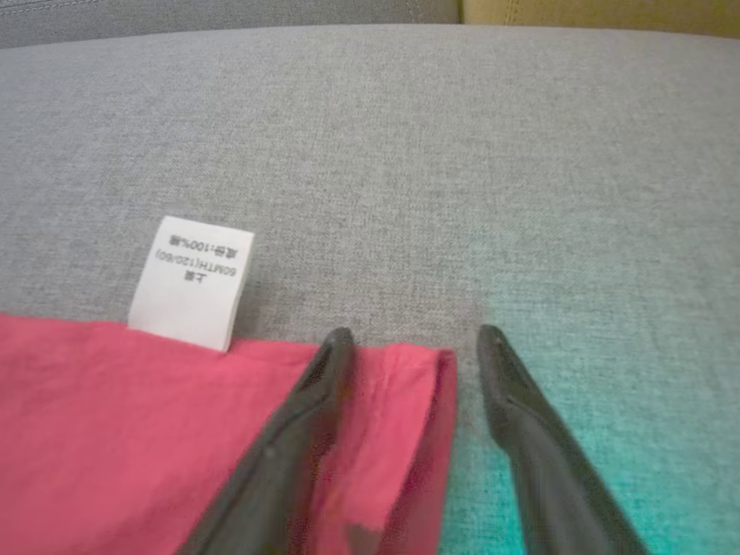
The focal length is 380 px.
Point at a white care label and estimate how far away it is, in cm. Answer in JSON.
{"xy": [191, 281], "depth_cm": 9.8}
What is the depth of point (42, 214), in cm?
12.4
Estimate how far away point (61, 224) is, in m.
0.122
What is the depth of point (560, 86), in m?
0.157
